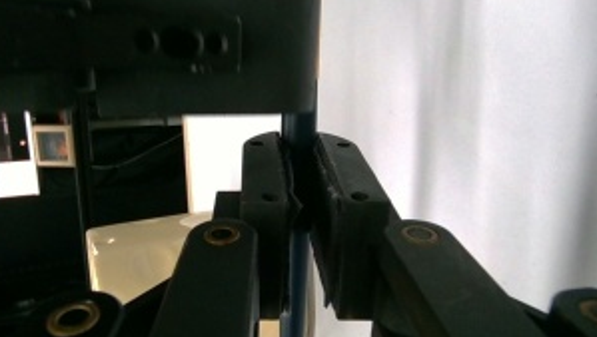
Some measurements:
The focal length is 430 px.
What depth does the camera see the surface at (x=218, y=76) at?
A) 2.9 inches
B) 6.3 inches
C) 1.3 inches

A

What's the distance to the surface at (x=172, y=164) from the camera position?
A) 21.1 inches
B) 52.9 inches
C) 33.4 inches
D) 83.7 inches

D

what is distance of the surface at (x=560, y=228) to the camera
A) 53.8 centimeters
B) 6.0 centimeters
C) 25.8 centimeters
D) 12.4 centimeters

D

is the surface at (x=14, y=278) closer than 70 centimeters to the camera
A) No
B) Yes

A

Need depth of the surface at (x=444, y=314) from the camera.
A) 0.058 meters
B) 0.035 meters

A

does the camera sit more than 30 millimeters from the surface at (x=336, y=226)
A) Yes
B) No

A

